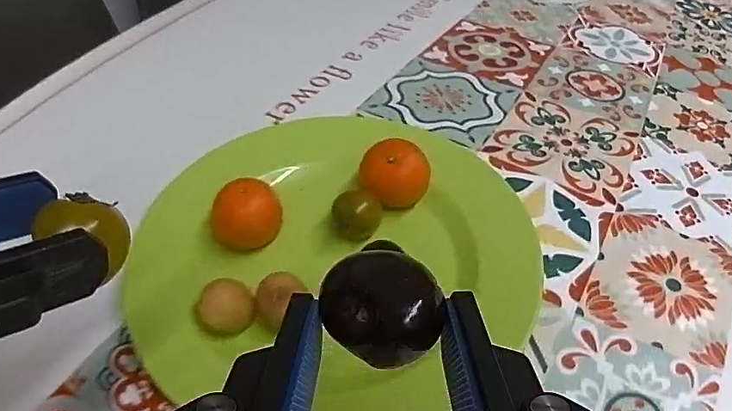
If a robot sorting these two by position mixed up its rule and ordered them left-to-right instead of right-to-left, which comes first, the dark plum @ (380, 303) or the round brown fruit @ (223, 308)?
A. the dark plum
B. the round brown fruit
B.
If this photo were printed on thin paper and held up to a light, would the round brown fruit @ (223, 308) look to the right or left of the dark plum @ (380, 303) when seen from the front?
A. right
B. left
B.
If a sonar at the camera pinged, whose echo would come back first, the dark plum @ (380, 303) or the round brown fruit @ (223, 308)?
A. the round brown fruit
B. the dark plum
B.
